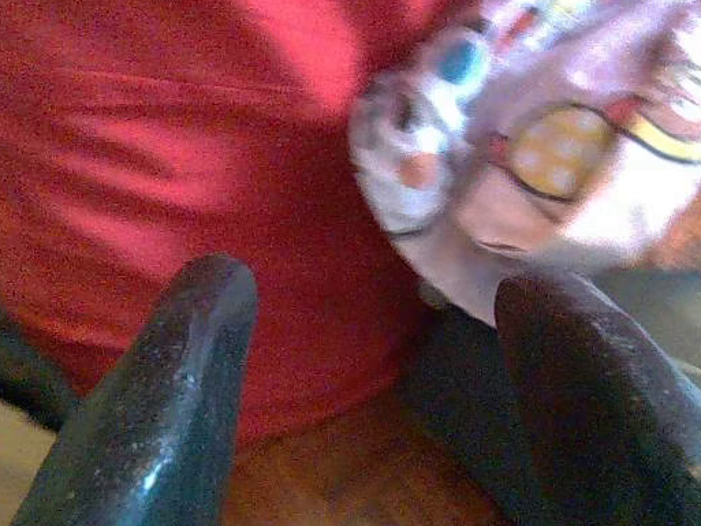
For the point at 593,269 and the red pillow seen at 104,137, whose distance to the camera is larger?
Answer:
The point at 593,269
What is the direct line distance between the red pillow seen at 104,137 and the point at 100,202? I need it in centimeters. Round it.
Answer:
4 cm
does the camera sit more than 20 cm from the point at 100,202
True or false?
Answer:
True
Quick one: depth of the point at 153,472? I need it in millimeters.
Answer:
55 mm
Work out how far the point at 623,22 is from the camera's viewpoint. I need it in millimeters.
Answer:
358 mm
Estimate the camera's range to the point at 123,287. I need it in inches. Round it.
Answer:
13 in
